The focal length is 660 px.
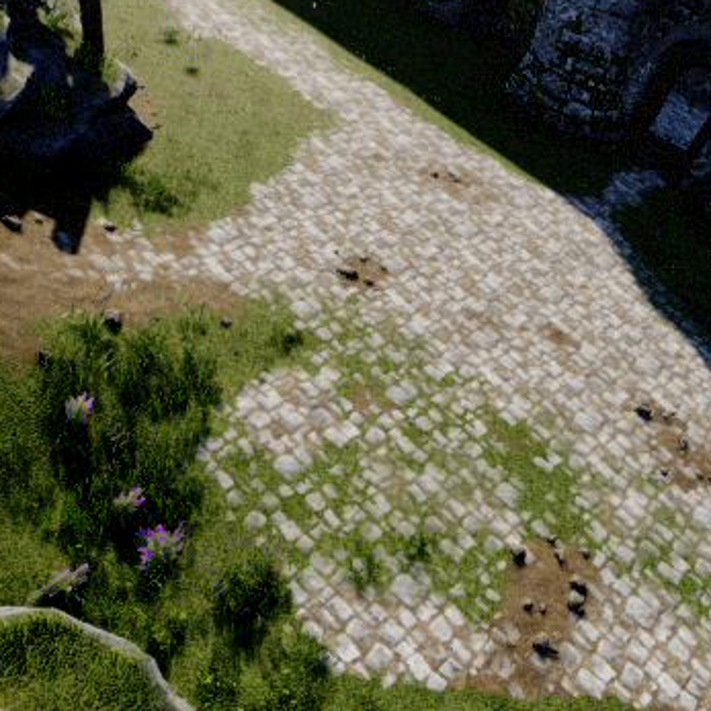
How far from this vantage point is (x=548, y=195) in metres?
19.4

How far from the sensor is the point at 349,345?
13.2 m

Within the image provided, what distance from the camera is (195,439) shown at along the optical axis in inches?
426

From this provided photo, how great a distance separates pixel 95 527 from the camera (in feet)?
30.7

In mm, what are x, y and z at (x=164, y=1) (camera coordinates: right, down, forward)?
(-6291, -11656, 22720)

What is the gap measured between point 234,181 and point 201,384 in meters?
6.55

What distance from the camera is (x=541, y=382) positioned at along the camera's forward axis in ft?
44.8

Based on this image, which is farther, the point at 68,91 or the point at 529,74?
the point at 529,74

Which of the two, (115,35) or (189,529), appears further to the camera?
(115,35)

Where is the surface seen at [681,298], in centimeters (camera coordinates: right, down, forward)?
(870, -148, 1754)

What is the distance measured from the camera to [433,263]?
51.5 ft

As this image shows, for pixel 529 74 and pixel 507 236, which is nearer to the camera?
pixel 507 236

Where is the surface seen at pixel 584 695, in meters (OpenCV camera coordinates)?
(3.34, 4.96, 9.16)

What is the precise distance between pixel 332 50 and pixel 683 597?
19.9 m

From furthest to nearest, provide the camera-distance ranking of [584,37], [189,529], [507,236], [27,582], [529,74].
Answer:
[529,74]
[584,37]
[507,236]
[189,529]
[27,582]

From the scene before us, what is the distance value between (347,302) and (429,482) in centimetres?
460

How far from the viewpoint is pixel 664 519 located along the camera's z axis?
11.8 metres

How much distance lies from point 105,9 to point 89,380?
613 inches

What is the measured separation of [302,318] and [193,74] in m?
10.1

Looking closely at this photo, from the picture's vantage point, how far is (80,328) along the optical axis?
36.8ft

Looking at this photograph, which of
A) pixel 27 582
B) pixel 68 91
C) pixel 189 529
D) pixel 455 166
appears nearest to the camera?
pixel 27 582

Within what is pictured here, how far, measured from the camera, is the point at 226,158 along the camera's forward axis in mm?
16877

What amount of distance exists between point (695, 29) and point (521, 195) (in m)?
7.55
